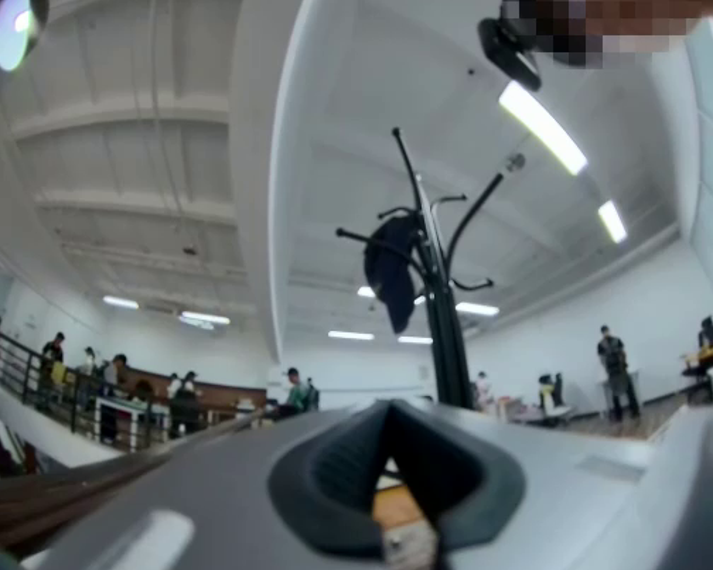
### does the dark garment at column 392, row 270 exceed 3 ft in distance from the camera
No

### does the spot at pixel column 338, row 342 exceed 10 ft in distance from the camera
Yes

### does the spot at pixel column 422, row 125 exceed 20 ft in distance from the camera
No

